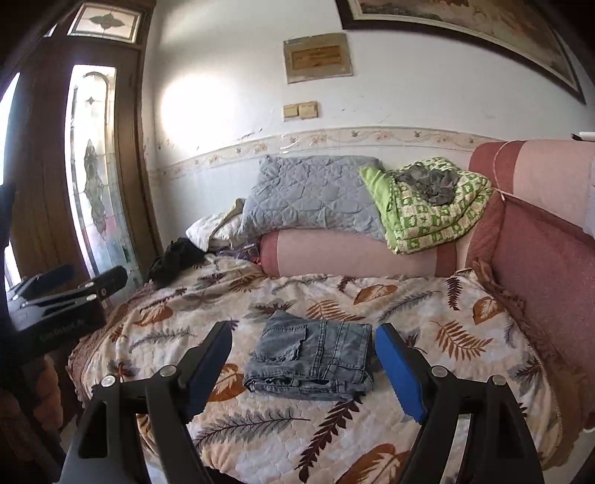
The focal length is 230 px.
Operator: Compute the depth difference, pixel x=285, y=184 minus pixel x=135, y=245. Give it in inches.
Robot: -10.0
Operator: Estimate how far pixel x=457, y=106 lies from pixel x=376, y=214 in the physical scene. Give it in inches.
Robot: 30.2
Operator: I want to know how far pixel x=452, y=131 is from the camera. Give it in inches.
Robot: 30.6
